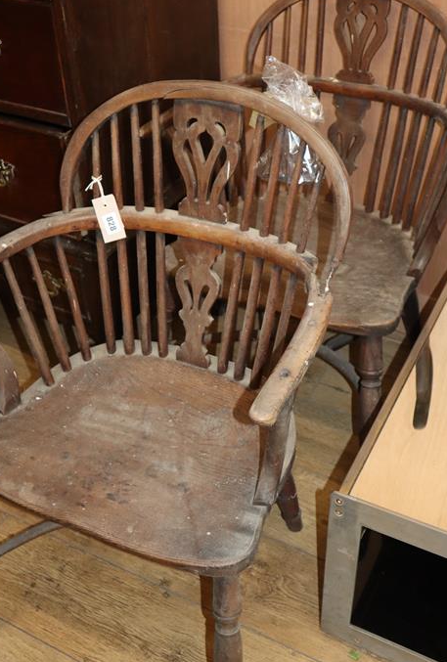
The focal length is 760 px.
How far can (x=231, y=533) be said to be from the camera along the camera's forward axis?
3.72ft

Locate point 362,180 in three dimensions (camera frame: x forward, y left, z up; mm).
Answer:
(2097, -376, 408)

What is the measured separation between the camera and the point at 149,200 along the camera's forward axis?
1.86 metres

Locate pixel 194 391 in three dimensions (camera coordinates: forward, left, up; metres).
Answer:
(1.42, 0.05, -0.11)

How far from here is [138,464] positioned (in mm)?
1275

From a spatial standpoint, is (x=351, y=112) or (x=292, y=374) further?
(x=351, y=112)

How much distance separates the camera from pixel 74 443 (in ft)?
4.29

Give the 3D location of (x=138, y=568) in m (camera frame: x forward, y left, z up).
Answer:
(1.65, 0.19, -0.52)

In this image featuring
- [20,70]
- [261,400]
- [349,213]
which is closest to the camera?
[261,400]

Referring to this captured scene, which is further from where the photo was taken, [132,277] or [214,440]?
[132,277]

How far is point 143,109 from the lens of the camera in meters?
1.75

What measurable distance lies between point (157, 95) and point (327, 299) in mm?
438

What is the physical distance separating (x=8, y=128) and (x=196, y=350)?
0.65 meters

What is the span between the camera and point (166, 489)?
1227 mm

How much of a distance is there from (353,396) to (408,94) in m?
0.77

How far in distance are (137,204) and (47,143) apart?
0.36m

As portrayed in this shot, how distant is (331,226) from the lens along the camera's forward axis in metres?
1.78

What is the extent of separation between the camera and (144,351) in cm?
151

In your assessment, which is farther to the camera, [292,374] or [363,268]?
[363,268]

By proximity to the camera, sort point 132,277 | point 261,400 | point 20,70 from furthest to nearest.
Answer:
point 132,277 > point 20,70 > point 261,400

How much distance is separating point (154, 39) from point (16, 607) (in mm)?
1260

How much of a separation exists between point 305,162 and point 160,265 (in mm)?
447

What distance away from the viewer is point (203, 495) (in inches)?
47.7
